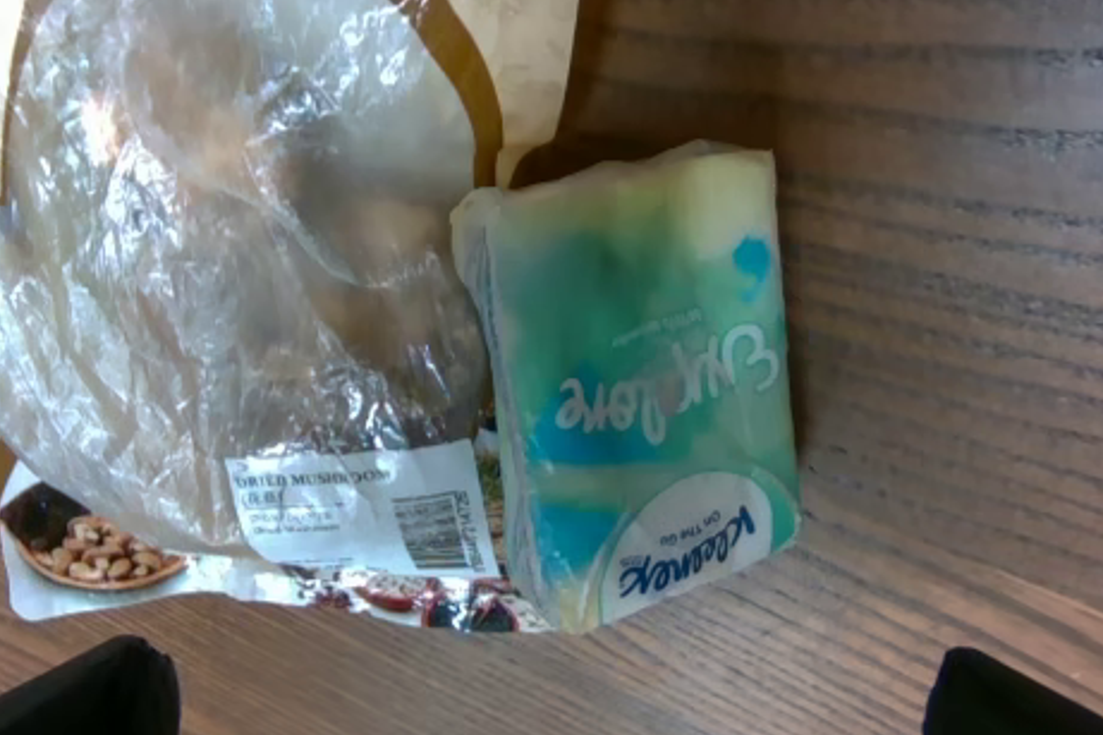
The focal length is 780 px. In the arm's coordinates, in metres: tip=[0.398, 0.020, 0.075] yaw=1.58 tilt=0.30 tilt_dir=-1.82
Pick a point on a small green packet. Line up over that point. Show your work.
Small green packet: pixel (618, 262)
Going straight down, the gripper lands at: (596, 546)
Offset right in the image ~ -0.001 m
Offset up in the image ~ 0.044 m
Image right, in the arm's axes = (cos(yaw), sin(yaw)) = (cos(1.58), sin(1.58)) = (-0.009, 1.000)
Image up, in the arm's axes = (-sin(yaw), cos(yaw)) = (-1.000, -0.009)
Move = offset right * image right + offset up * image up = -0.001 * (-0.009, 1.000) + 0.044 * (-1.000, -0.009) = (-0.044, -0.001) m
Goal = tip + move = (0.398, 0.020) + (-0.044, -0.001) = (0.354, 0.019) m
Length of the move = sqrt((-0.044)**2 + (-0.001)**2) = 0.044 m
Lined up before moving (within 0.02 m)? 0.044 >= 0.02, so no
